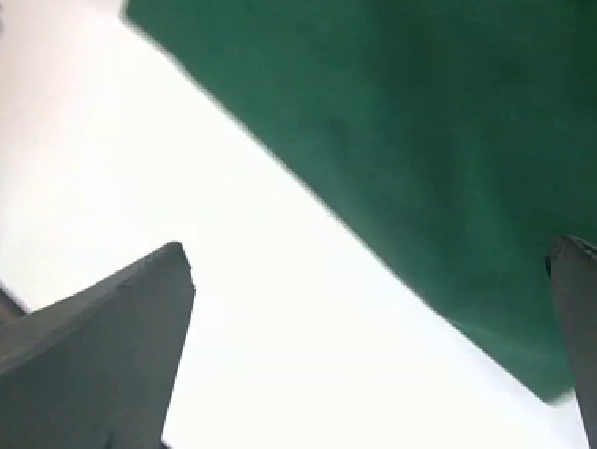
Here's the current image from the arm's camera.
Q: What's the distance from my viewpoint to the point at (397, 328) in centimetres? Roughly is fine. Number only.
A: 27
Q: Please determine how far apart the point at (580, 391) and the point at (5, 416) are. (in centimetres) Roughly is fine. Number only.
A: 11
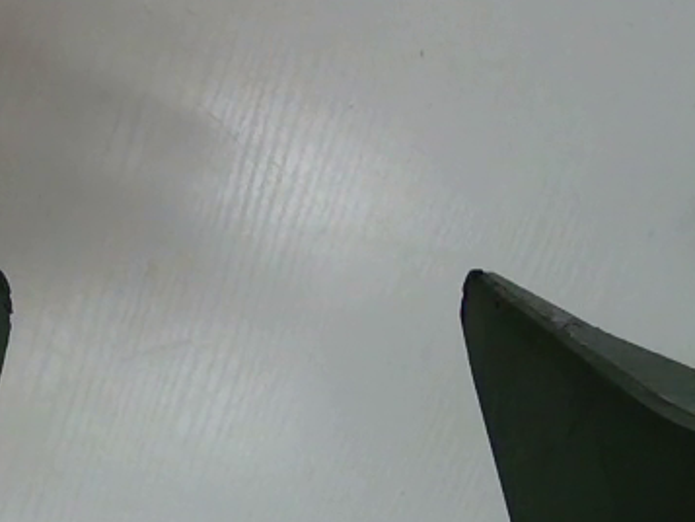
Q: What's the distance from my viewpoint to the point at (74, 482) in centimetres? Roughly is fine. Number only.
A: 25
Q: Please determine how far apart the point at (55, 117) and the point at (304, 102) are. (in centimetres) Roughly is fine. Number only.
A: 8
